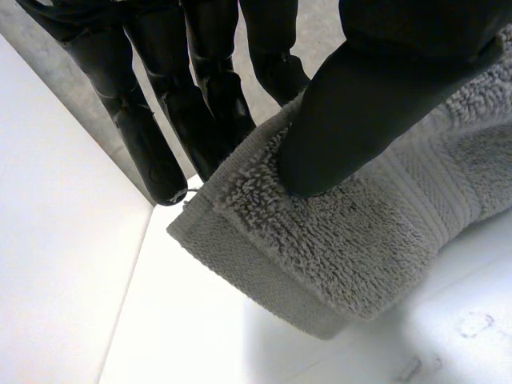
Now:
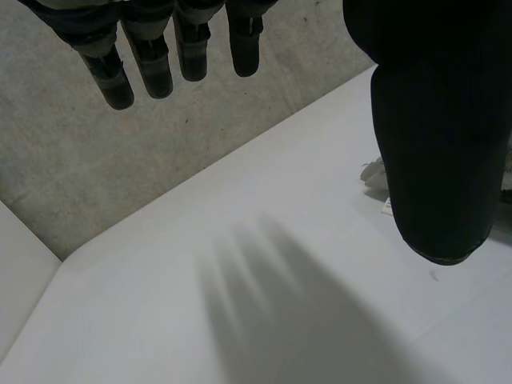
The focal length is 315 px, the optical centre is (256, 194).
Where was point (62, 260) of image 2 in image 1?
[153, 205]
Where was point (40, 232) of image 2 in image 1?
[134, 180]
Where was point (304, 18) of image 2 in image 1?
out of view
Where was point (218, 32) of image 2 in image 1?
out of view
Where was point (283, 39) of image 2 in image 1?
out of view
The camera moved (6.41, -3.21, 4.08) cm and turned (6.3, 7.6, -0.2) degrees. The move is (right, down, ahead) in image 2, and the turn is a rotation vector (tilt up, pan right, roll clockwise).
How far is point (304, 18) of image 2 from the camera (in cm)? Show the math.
Same point in image 1: out of view, so can't triangulate
Depth by eye ≈ 62.4 cm
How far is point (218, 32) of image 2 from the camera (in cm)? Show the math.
Same point in image 1: out of view, so can't triangulate
Depth by eye ≈ 58.7 cm
